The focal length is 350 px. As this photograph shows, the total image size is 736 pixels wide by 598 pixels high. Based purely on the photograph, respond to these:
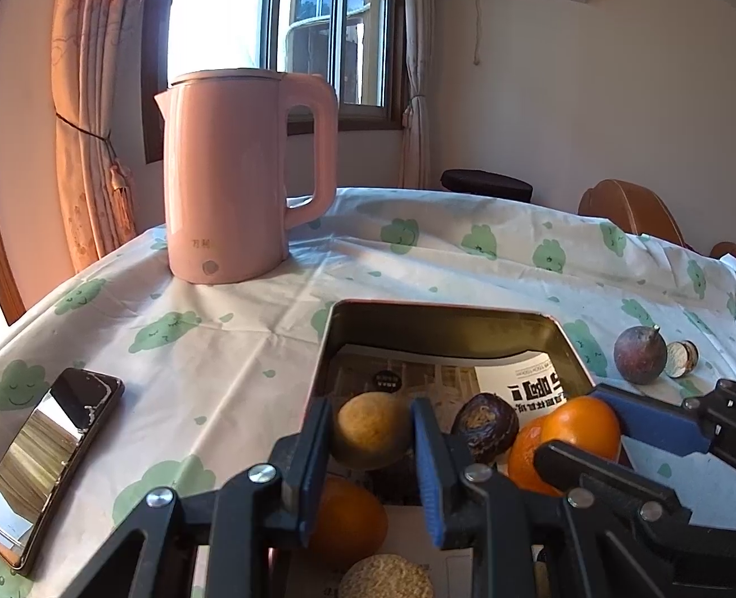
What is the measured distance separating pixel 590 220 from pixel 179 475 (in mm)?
539

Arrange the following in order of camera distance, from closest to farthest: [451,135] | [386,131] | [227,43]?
1. [227,43]
2. [386,131]
3. [451,135]

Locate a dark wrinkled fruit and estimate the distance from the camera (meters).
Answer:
(484, 426), 0.157 meters

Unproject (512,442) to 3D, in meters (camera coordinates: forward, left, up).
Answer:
(0.151, -0.073, -0.071)

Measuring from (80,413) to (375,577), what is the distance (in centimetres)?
20.5

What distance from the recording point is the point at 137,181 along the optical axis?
31.20 inches

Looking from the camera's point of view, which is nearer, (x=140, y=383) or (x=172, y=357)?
(x=140, y=383)

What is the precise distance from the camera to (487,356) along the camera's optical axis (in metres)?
0.233

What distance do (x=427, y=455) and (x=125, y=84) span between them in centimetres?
106.1

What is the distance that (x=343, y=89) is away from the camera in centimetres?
166.7

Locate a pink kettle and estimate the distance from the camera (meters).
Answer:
(234, 179), 0.295 meters

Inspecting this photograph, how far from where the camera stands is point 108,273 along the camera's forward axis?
286 mm

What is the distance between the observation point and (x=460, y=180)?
1.967 metres

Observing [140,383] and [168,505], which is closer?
[168,505]

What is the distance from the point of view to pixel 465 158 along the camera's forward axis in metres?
2.362

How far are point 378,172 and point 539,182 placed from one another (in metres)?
1.189

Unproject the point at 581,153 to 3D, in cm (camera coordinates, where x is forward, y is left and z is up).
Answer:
(194.2, -150.5, 106.5)

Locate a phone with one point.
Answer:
(49,460)

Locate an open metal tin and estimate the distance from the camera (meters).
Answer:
[437, 311], 0.217 meters

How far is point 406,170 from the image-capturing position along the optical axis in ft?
7.506

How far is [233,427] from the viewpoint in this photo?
176 millimetres

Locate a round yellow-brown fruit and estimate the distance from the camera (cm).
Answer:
(372, 438), 9.9 cm
